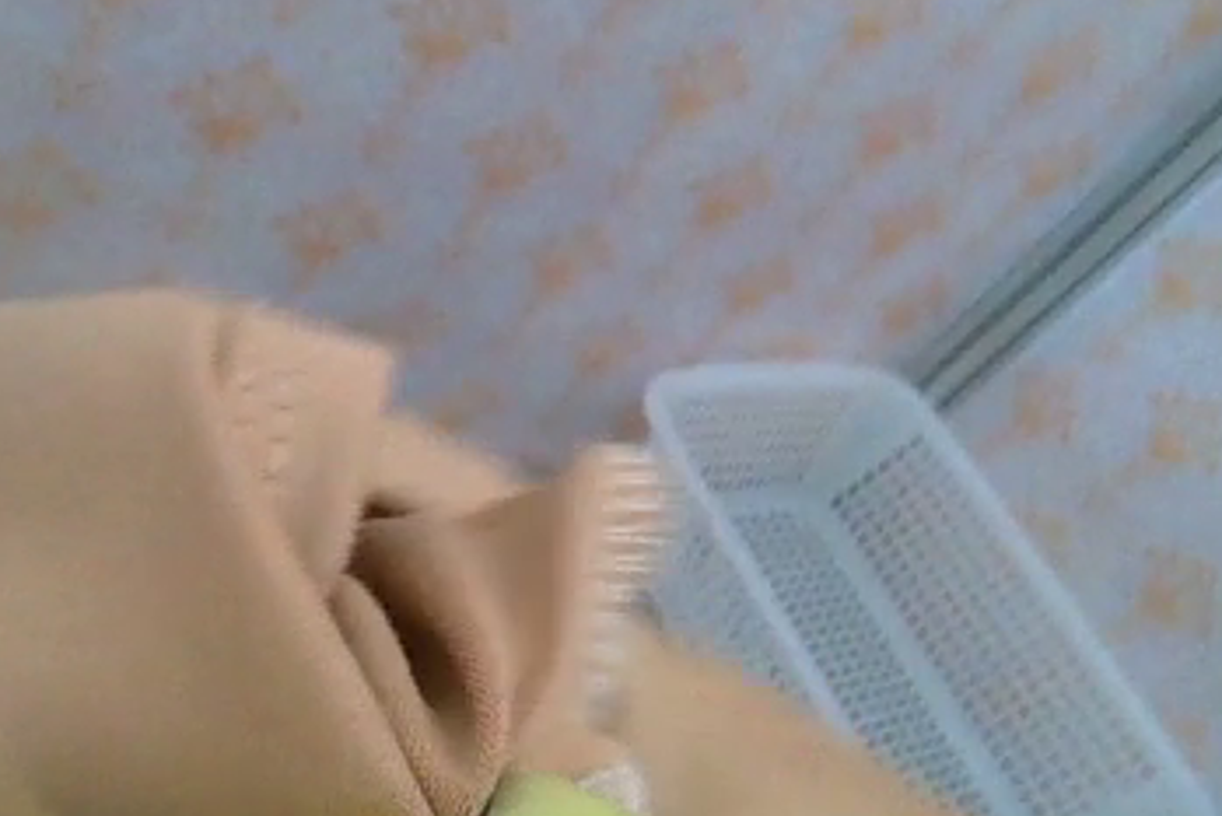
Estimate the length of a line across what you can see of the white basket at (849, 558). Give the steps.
Real size ≈ 39.0 cm
Edge pixels: (644, 405), (1207, 799)
Size in the image = √((1207 - 644)² + (799 - 405)²) = 687 px
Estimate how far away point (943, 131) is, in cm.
74.3
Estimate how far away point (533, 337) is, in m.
0.771
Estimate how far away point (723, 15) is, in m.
0.620
